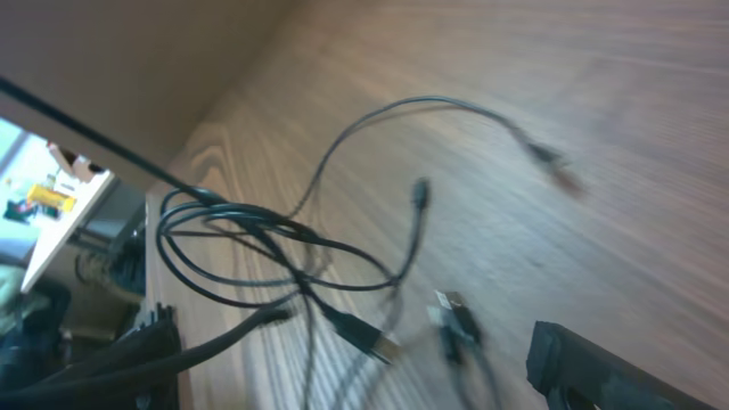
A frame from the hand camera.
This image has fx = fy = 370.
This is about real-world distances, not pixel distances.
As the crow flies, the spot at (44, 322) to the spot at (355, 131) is two hundred fifty-two centimetres.
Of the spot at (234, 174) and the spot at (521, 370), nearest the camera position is the spot at (521, 370).
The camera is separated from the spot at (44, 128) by sixty-four centimetres.
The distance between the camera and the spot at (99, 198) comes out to one hundred seventy centimetres.
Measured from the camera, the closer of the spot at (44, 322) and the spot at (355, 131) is the spot at (355, 131).
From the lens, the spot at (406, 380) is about twenty-two centimetres away.
